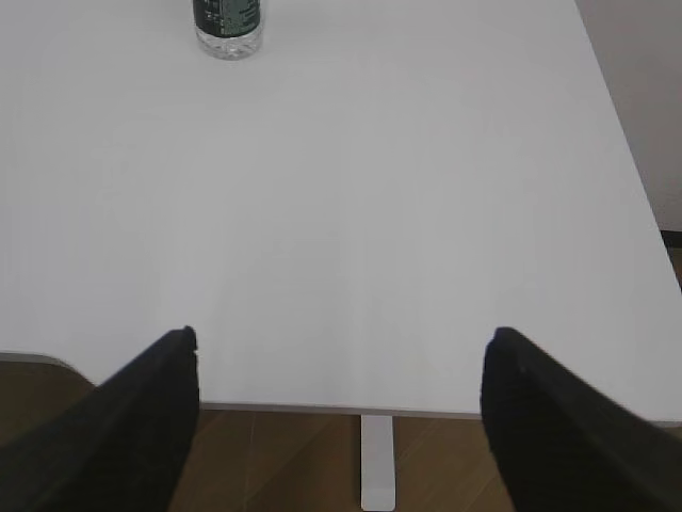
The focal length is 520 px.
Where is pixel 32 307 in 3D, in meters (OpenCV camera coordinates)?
(-0.195, 0.045, 0.331)

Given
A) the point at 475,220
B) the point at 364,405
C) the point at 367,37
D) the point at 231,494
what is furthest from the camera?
the point at 231,494

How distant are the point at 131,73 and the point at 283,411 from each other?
12.29 inches

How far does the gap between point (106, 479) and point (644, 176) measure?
1.157 meters

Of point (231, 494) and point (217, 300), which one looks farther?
point (231, 494)

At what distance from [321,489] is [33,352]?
0.717m

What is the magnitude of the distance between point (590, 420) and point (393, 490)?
0.931m

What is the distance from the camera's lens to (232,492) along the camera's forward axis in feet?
2.940

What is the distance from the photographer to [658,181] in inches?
41.08

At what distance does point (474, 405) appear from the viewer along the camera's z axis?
330 millimetres

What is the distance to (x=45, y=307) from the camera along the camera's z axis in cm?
33.2

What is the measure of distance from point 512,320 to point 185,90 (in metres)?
0.321

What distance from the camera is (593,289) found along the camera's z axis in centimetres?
38.7

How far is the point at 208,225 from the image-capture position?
0.378 meters

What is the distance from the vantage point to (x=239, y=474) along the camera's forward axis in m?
0.911

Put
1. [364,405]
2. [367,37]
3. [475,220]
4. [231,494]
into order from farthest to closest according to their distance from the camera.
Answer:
[231,494] > [367,37] > [475,220] > [364,405]

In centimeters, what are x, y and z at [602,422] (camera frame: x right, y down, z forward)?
(3.9, 2.8, 8.0)

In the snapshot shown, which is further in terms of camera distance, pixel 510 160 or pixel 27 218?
pixel 510 160

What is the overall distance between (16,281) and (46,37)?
0.780ft

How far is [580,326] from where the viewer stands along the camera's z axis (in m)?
0.369

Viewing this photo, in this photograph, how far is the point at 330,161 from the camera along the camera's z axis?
0.423 m

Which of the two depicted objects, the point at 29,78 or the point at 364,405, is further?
the point at 29,78

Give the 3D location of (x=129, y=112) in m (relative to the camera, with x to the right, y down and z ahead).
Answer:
(-0.173, -0.100, 0.426)
